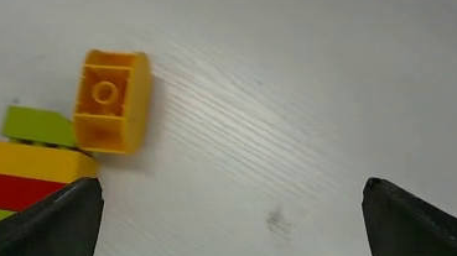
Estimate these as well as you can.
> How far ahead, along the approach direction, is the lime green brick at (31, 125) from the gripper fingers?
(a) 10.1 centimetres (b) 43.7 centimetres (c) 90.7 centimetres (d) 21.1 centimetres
a
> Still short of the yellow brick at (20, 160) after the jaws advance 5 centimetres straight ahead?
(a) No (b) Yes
b
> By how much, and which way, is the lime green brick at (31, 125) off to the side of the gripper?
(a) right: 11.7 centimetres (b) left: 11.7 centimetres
b
